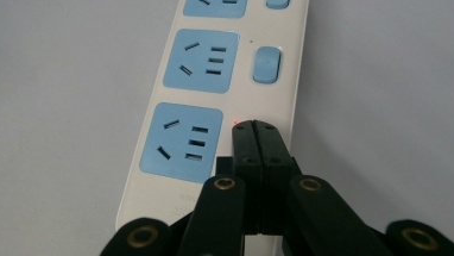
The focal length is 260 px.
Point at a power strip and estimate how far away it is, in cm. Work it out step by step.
Position in the image: (227, 79)
Opposite edges: (154, 88), (292, 125)
Size in the image = √((292 - 154)² + (125 - 88)²) = 143 px
Real size ≈ 6.9 cm
Depth = focal length × real size / size in the image = 260 × 6.9 / 143 = 12.5 cm
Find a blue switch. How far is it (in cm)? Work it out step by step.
Position in the image: (266, 68)
Opposite edges: (254, 63), (278, 66)
Size in the image = √((278 - 254)² + (66 - 63)²) = 24 px
Real size ≈ 1.1 cm
Depth = focal length × real size / size in the image = 260 × 1.1 / 24 = 11.9 cm
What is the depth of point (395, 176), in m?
0.123
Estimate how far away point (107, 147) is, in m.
0.158
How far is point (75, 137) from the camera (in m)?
0.165
